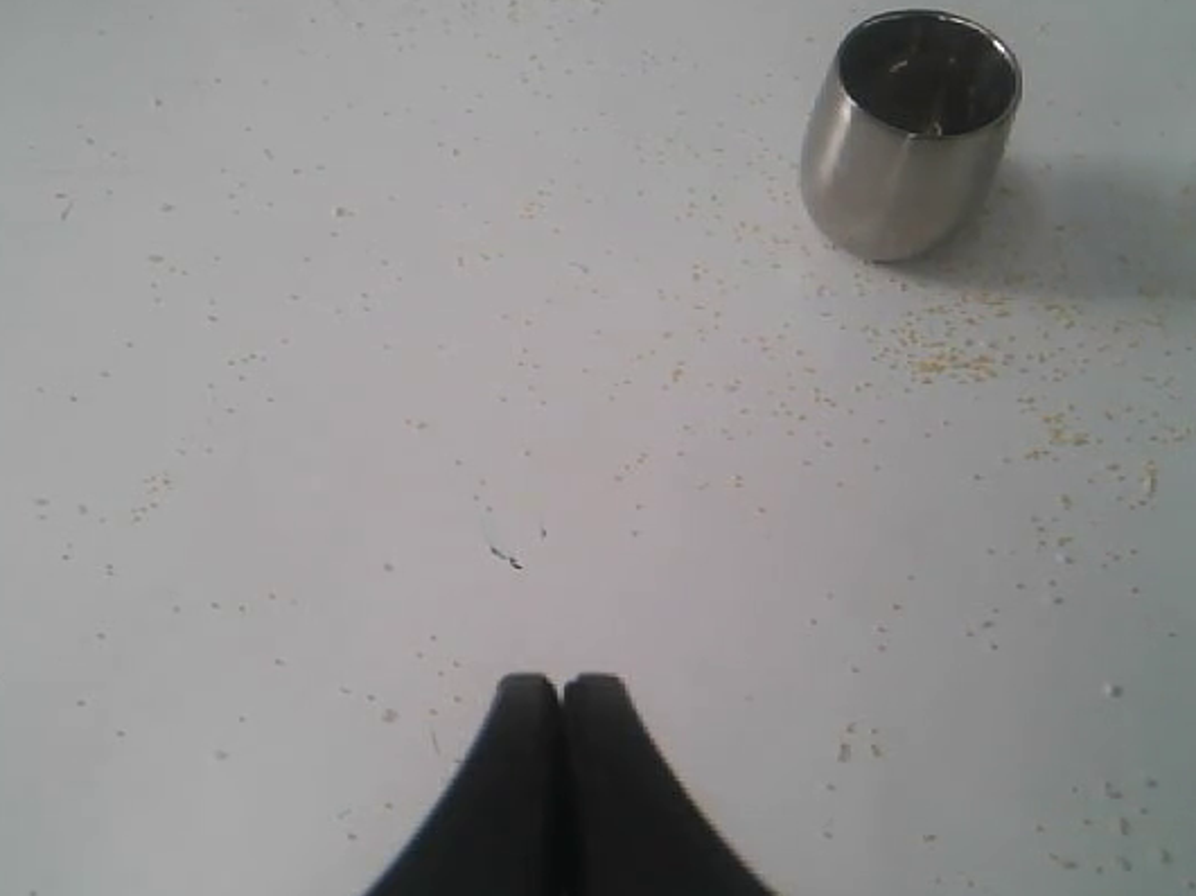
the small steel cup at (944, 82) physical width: 69 mm.
